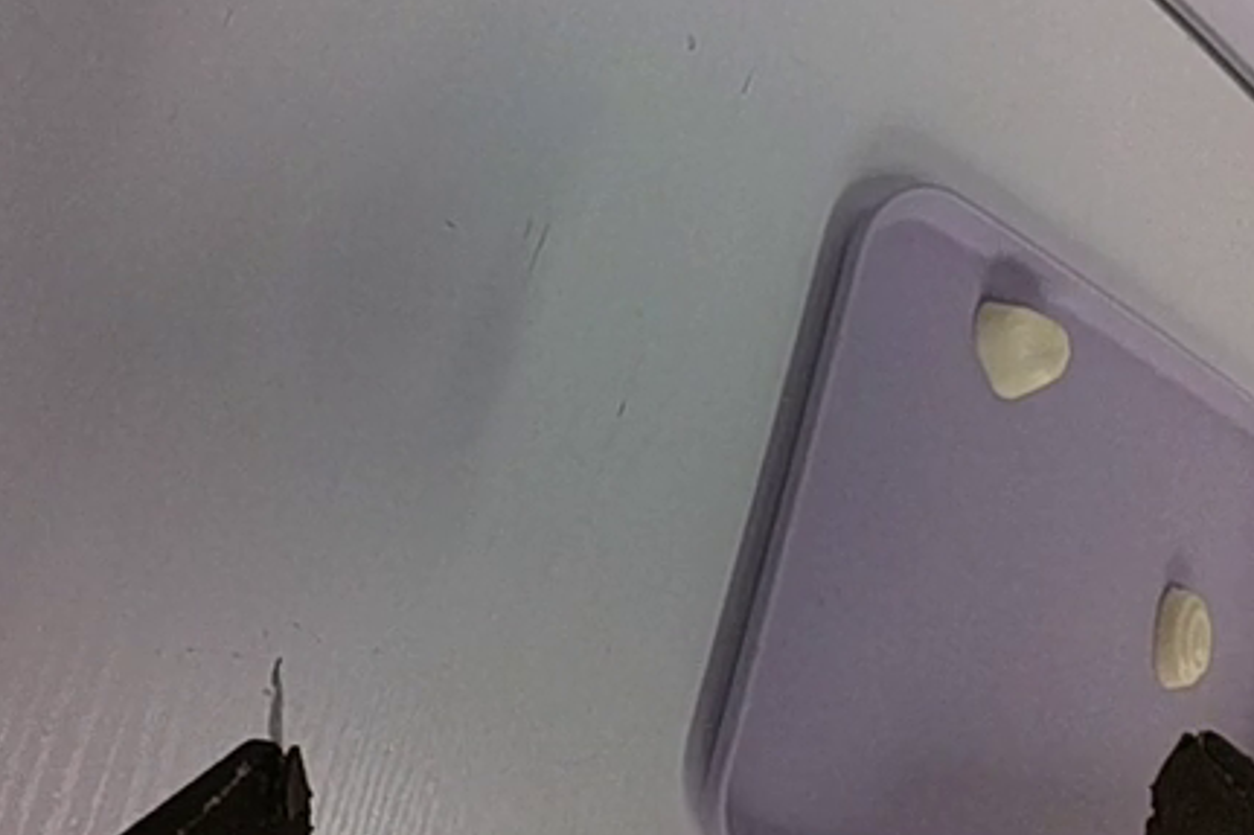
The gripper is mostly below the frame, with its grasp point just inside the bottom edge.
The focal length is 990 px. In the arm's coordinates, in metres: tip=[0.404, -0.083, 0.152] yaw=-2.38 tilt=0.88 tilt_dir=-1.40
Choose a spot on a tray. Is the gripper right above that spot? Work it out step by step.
Tray: at (996, 757)
Where the gripper would land: (385, 661)
Offset right in the picture ≈ 0.193 m
Offset up in the picture ≈ -0.043 m
Picture right, in the arm's axes = (cos(yaw), sin(yaw)) = (cos(-2.38), sin(-2.38)) = (-0.724, -0.690)
Picture up, in the arm's axes = (-sin(yaw), cos(yaw)) = (0.690, -0.724)
Move = offset right × picture right + offset up × picture up = 0.193 × (-0.724, -0.690) + (-0.043) × (0.690, -0.724) = (-0.169, -0.102) m
Target = tip + move = (0.404, -0.083) + (-0.169, -0.102) = (0.235, -0.185) m
Length of the move = √((-0.169)² + (-0.102)²) = 0.197 m
Lined up (within 0.02 m)? 0.197 ≥ 0.02, so no
